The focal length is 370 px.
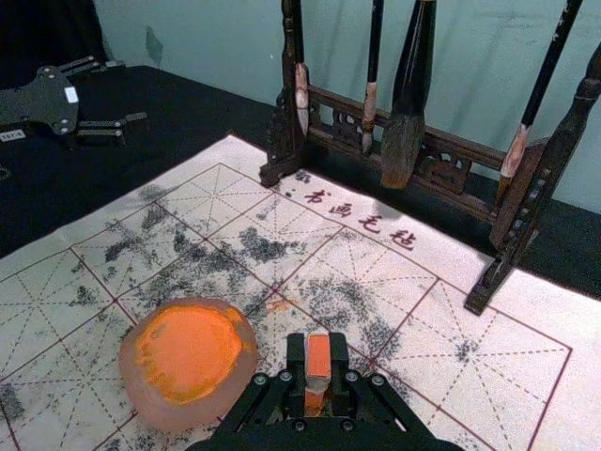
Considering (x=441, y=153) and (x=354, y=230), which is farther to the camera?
(x=354, y=230)

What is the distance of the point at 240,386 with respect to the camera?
24.8cm

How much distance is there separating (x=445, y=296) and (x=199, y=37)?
1.876 ft

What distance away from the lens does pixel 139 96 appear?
65.2cm

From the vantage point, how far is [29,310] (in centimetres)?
31.8

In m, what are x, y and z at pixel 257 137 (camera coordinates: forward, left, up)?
(0.511, 0.056, 0.122)

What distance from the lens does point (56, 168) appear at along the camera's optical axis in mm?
487

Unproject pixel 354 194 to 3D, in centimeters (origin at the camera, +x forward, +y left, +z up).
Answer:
(40.3, -6.1, 3.4)

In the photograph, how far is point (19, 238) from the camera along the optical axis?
0.388 metres

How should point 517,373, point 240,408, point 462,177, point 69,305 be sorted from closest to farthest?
point 240,408 < point 517,373 < point 462,177 < point 69,305

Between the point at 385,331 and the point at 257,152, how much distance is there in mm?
293

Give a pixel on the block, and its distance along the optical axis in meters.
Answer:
(318, 355), 0.151 meters

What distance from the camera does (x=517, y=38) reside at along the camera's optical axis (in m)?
0.325

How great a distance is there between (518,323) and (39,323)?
384mm

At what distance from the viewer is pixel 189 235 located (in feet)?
1.234

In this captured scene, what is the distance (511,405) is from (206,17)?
635mm

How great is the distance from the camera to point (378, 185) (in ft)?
1.340

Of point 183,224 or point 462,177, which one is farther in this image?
point 183,224
